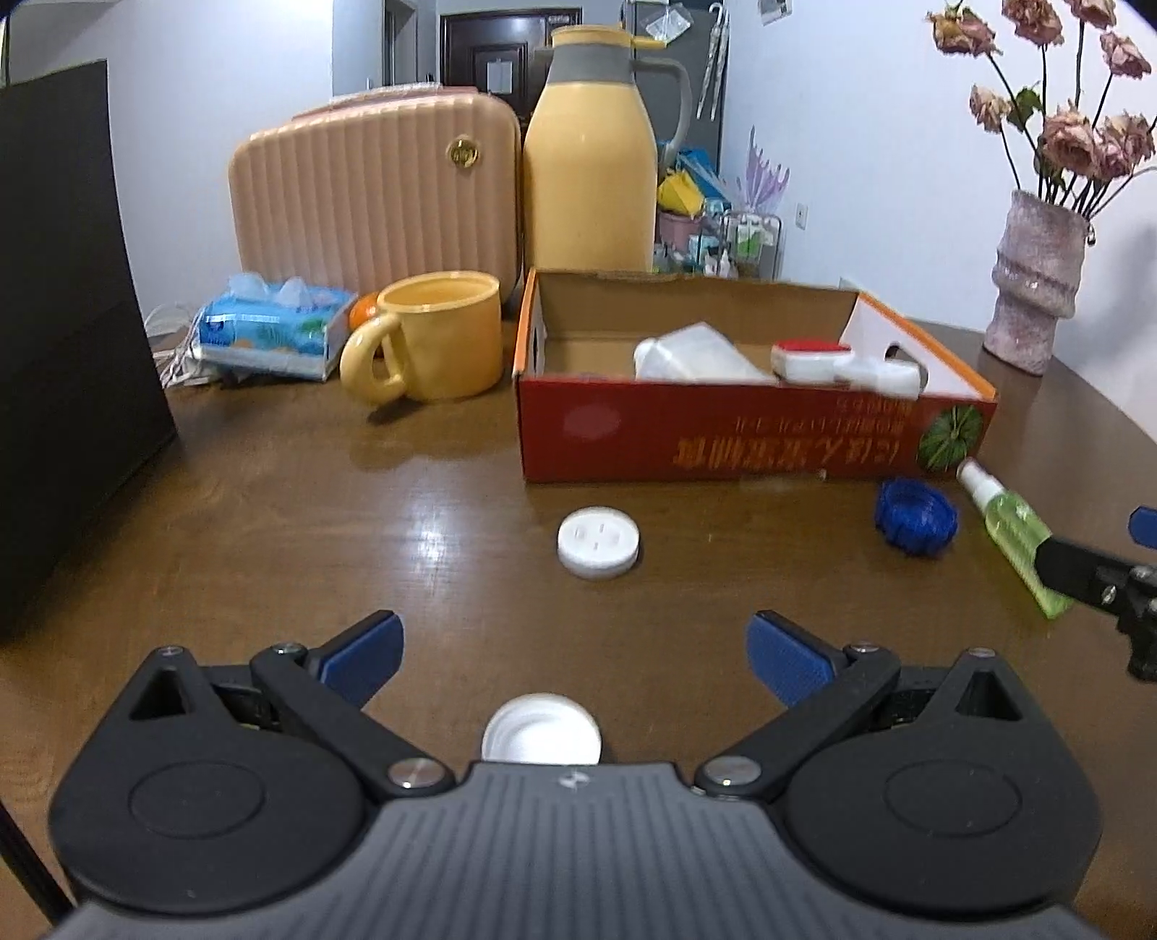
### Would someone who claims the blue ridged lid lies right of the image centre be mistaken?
No.

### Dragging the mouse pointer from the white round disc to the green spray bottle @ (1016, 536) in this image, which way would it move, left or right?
Right.

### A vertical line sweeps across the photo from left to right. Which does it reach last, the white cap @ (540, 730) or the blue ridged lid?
The blue ridged lid.

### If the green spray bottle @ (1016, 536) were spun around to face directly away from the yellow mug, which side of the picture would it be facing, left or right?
Right.

